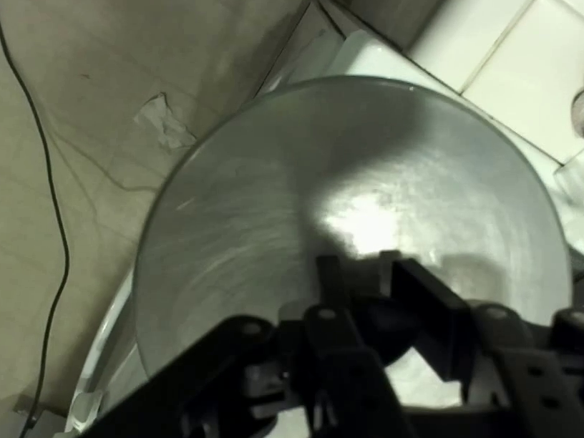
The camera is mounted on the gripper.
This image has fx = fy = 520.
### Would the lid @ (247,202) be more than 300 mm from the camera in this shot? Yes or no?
no

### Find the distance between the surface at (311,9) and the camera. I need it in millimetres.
1116 mm

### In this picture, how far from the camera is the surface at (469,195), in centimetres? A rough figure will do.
17 cm

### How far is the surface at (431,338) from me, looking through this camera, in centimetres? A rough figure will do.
13 cm

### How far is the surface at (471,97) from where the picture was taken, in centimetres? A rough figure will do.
37 cm

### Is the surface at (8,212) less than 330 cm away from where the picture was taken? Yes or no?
yes

